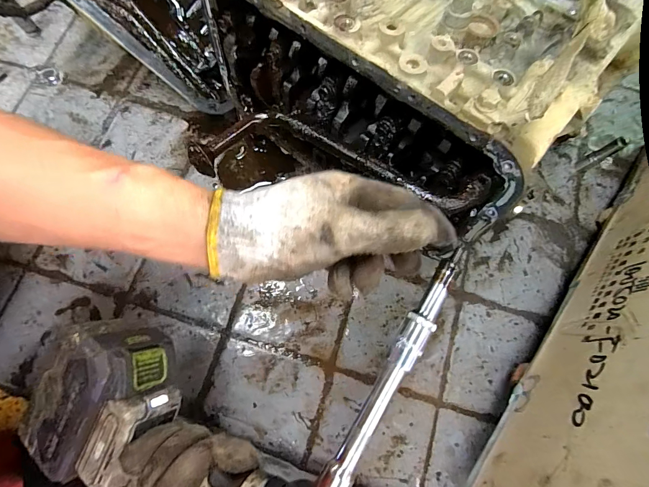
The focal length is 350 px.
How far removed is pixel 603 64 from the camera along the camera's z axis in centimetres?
36.2

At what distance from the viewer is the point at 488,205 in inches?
12.29

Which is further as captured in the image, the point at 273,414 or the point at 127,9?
the point at 127,9

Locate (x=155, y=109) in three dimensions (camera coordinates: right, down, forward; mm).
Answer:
(-287, -228, 592)

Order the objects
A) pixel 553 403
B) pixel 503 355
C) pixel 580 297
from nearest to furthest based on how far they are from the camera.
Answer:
pixel 553 403, pixel 580 297, pixel 503 355

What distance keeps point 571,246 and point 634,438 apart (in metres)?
0.35

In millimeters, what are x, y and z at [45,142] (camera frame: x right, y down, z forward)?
(-187, -67, 233)

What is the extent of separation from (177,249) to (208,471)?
0.17 meters

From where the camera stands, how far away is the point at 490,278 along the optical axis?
1.726 ft

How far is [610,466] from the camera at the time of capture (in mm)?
256

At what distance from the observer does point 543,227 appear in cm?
55.2

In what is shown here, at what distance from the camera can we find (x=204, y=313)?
19.70 inches

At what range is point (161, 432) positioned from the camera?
284mm

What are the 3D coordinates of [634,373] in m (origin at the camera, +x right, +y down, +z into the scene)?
(0.262, 0.110, 0.295)

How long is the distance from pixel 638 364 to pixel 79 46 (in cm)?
89.1

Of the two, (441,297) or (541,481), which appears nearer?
(441,297)

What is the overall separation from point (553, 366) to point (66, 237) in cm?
48.8

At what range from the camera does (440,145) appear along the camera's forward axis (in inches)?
13.24

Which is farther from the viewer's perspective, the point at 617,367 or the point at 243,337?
the point at 243,337

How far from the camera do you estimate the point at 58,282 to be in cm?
50.5

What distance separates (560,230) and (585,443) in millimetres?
358

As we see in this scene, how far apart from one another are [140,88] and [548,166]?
2.301 feet

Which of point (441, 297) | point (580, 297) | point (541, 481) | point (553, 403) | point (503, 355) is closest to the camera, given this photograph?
point (441, 297)
